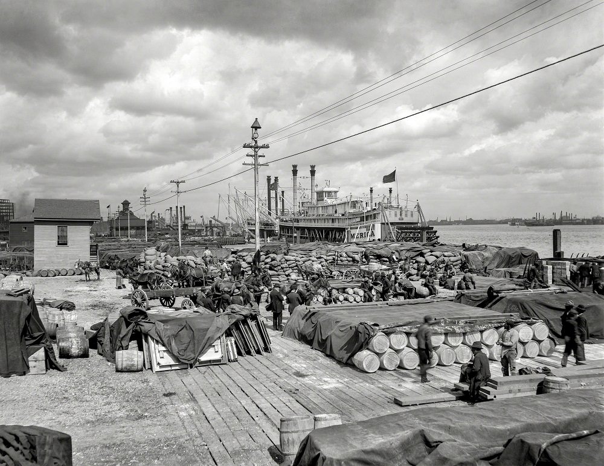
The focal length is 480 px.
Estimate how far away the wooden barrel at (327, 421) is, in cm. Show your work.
Edge pixels: (313, 422), (341, 417)
Actual span ~ 38.6 cm
Span in pixels = sqrt((341 - 313)**2 + (422 - 417)**2) = 28 px
Depth = focal length * actual span / span in pixels = 480 * 38.6 / 28 = 661.7 cm
